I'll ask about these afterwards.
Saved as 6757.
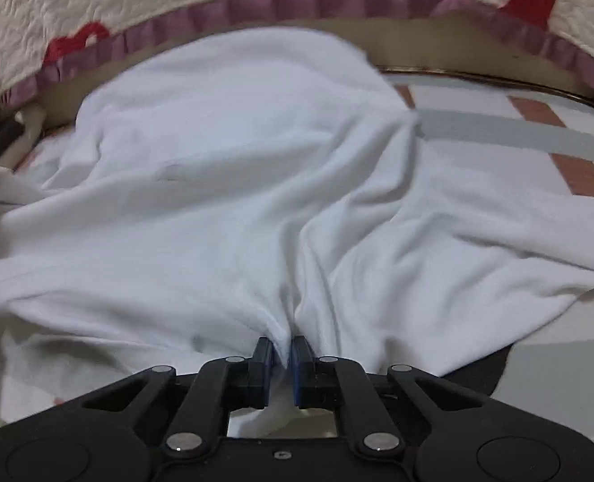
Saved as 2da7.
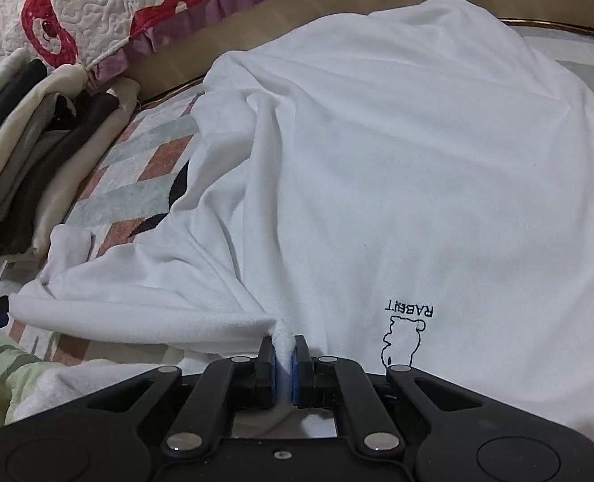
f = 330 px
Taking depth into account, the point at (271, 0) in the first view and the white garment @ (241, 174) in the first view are 31 cm apart.
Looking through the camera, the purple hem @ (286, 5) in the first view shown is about 37 cm away.
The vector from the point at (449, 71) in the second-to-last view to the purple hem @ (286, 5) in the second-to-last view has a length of 24 cm.
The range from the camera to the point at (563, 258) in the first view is 19 cm.
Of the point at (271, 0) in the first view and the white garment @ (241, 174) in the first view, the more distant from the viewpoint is the point at (271, 0) in the first view.
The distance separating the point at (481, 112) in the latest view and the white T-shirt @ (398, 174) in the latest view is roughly 9 cm.
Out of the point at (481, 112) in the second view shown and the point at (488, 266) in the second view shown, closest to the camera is the point at (488, 266) in the second view shown.
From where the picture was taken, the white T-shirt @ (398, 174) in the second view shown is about 21 cm away.
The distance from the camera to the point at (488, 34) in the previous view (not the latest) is 34 cm.
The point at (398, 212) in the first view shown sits 21 cm from the camera.
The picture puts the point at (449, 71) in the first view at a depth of 40 cm.
